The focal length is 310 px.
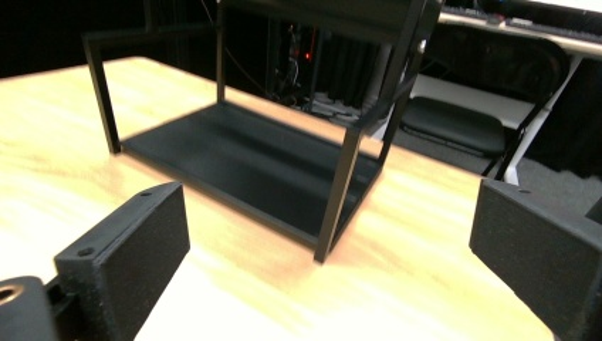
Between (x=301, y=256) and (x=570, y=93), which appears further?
(x=570, y=93)

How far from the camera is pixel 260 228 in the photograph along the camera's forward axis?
29.6 cm

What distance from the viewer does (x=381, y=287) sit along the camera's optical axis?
0.851ft

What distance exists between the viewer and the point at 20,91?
0.419 meters

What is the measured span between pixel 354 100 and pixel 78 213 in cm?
224.0

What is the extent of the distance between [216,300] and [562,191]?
6.806ft

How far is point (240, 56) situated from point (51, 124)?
1390 mm

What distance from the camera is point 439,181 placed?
41.9 cm

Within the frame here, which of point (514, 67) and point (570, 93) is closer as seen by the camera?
point (514, 67)

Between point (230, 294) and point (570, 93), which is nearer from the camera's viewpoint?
point (230, 294)

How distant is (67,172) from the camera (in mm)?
305

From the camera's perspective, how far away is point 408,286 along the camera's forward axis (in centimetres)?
26.6

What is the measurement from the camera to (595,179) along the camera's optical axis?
1.865m

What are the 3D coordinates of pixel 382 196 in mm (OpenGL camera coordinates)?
(98, -32, -367)

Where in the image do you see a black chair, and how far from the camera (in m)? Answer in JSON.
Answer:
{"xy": [456, 124], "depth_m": 1.096}

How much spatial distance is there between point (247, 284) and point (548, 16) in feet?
6.306

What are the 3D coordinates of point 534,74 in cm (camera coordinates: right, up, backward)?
(69.0, 28.2, -90.3)

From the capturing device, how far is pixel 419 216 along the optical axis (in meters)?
0.346
